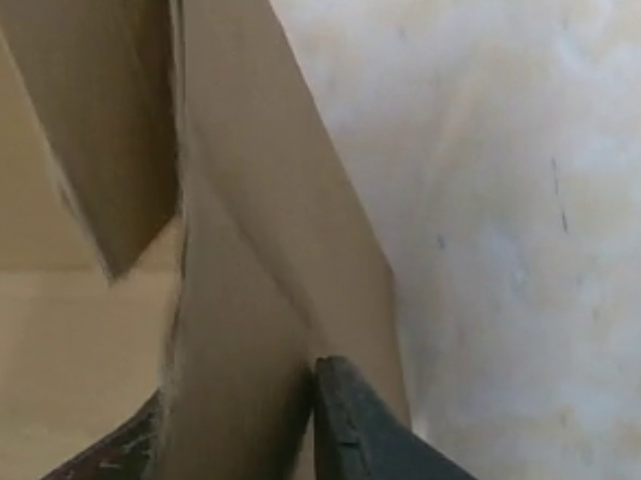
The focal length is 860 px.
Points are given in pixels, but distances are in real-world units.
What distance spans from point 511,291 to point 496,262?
1.0 centimetres

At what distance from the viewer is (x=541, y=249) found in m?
0.268

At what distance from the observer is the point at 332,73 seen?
30.0cm

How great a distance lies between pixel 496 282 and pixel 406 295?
0.028 meters

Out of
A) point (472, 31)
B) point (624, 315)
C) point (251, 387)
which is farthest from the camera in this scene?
point (472, 31)

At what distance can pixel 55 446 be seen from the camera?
29.5 centimetres

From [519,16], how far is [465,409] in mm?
129

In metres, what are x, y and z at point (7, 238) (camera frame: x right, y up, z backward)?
(-0.106, 0.000, -0.284)

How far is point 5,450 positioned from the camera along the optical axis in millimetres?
299

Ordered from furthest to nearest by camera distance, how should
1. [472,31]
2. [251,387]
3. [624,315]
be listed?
[472,31]
[624,315]
[251,387]

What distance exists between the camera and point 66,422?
0.296 metres

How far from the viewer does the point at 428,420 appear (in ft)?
0.872

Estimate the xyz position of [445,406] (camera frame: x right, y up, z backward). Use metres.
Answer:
(0.039, -0.052, -0.265)

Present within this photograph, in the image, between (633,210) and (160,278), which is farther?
(160,278)

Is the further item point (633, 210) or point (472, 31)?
point (472, 31)

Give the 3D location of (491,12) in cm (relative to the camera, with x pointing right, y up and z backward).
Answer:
(5.7, 7.6, -29.0)

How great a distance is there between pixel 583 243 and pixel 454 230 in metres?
0.039

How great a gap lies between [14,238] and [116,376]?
5.9 centimetres

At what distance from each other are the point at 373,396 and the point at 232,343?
22 millimetres

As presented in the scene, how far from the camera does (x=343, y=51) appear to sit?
30.1 cm

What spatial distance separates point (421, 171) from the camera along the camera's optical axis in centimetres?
28.4

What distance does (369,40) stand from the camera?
29.9 cm

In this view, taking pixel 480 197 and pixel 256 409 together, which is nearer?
pixel 256 409
